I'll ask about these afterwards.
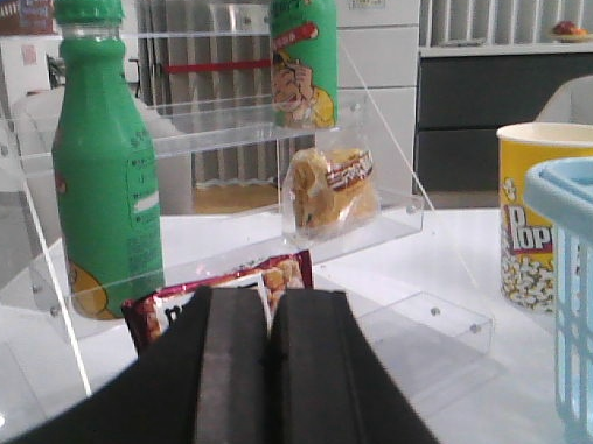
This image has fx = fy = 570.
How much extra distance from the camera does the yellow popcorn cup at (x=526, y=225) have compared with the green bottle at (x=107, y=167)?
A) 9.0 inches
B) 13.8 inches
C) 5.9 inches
A) 9.0 inches
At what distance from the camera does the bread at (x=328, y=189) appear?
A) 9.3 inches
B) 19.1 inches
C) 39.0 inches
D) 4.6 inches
B) 19.1 inches
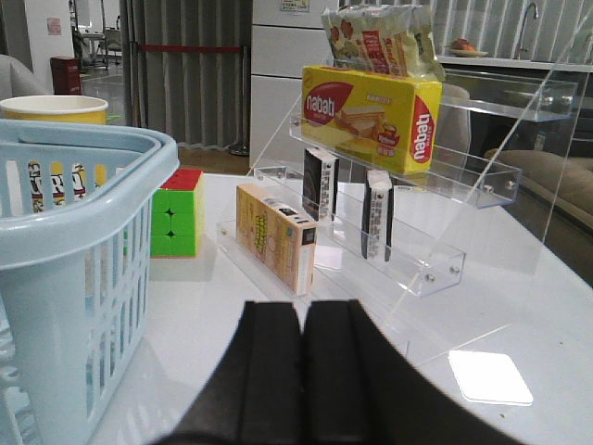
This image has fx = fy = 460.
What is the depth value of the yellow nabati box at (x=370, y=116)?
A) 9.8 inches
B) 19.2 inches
B) 19.2 inches
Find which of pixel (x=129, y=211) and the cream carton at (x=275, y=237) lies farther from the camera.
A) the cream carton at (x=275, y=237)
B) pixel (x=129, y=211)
A) the cream carton at (x=275, y=237)
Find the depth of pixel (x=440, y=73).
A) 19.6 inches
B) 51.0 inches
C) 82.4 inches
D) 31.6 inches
A) 19.6 inches
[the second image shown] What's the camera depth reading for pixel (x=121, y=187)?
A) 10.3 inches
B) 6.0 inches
A) 10.3 inches
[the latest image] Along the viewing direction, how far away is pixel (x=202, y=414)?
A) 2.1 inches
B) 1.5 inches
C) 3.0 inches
C) 3.0 inches
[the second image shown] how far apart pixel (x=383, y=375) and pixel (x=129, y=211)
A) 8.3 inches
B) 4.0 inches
A) 8.3 inches
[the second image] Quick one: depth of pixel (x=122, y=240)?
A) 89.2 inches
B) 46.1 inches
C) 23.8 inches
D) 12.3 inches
D) 12.3 inches
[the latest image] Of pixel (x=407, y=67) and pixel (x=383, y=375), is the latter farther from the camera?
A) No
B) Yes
A) No
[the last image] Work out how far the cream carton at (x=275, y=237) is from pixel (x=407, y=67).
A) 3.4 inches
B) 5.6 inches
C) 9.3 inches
C) 9.3 inches
